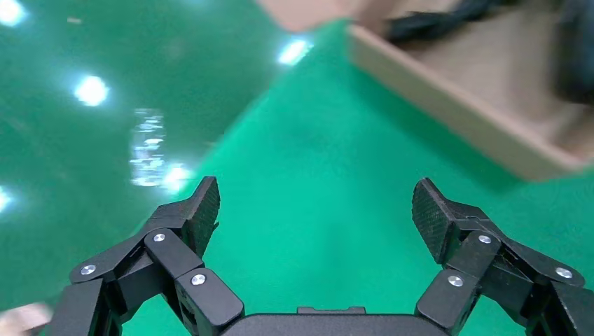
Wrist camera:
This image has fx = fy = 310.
Prompt: Could you tell me how far apart point (96, 148) and point (431, 236) really are? Report lengths in inches.
Response: 13.4

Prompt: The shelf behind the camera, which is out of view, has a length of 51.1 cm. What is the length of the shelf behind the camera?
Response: The shelf behind the camera is 51.1 cm long.

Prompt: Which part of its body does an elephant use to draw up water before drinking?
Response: Its trunk

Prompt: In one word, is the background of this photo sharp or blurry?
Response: Blurry

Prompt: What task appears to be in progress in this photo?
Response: The gripper appears to be moving over a green surface near an open container, though the exact task is unclear.

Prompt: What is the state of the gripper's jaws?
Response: Open and apart

Prompt: Can you measure the box seen at (454, 122) to point (283, 176)? Report lengths in inches.
Response: 5.7

